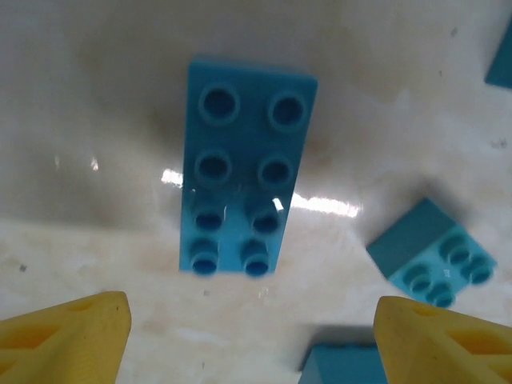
If the blue lego located at x=248, y=112 tows the small blue brick located at x=330, y=364 behind it, which way is the pair heading in the image, left or right? -> Left.
A person faces the camera. To push the blue lego located at x=248, y=112 toward the small blue brick located at x=330, y=364, which way should they slide it, their left or right? -> Left.
